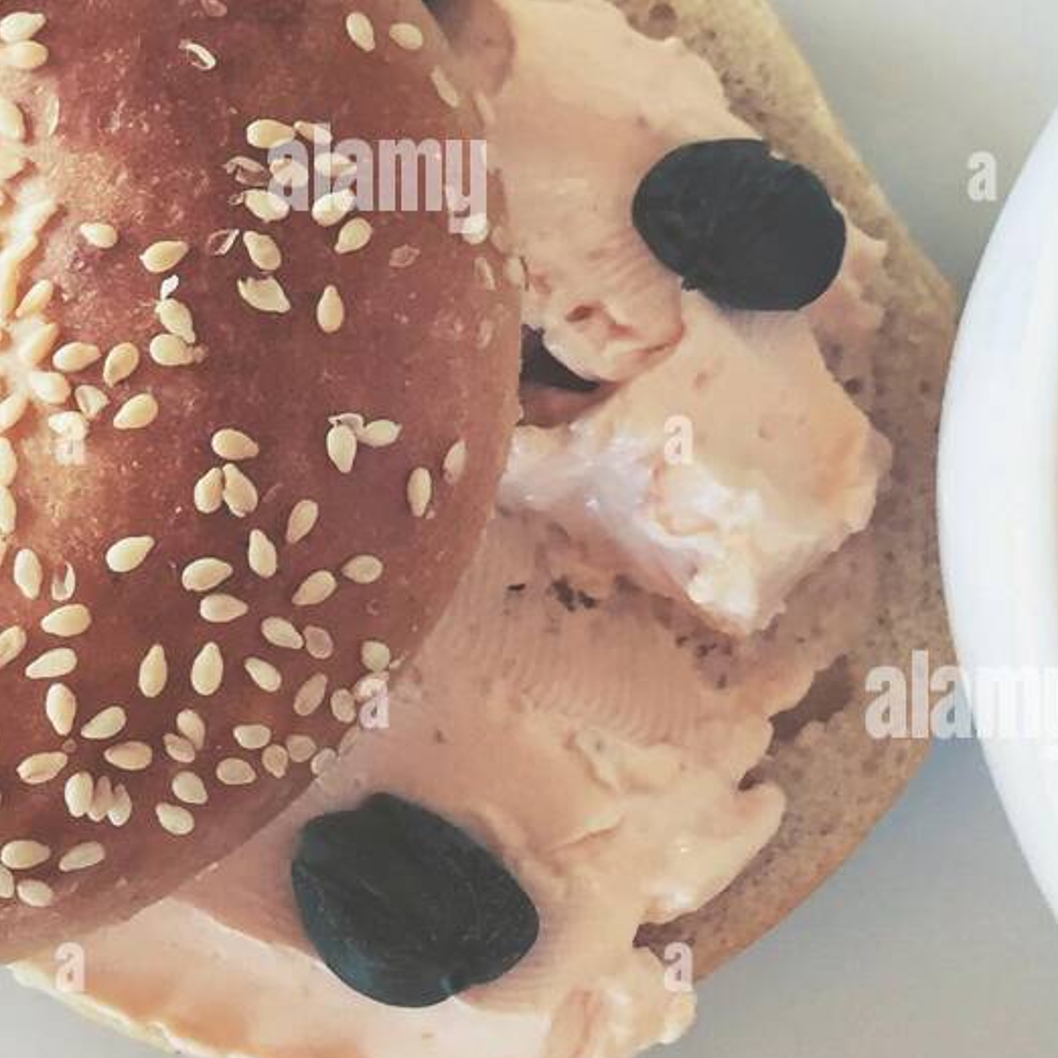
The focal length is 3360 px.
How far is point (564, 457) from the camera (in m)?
0.252
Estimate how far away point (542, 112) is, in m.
0.254
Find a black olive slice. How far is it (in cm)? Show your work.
Position in the image: (408, 902)
Endpoints: (294, 850), (519, 957)
Size in the image = sqrt((519 - 294)**2 + (957 - 850)**2) = 249 px
Real size ~ 1.8 cm
Depth = focal length * real size / size in the image = 3360 * 1.8 / 249 = 24.3 cm
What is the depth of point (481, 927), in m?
0.246
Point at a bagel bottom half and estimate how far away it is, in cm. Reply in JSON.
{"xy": [793, 114], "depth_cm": 26.3}
